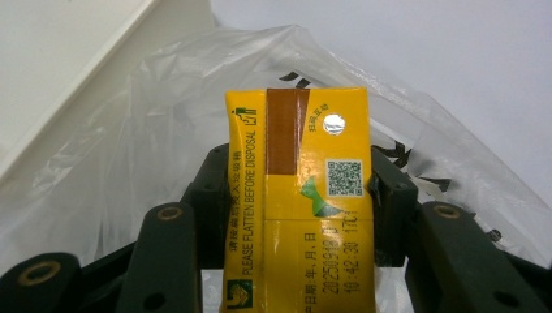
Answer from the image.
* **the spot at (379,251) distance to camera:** 80 mm.
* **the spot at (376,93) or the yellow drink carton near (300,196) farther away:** The spot at (376,93).
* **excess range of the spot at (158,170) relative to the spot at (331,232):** 108 mm.
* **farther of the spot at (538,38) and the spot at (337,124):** The spot at (538,38).
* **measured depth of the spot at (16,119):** 218 mm.
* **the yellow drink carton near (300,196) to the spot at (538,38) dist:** 258 mm.
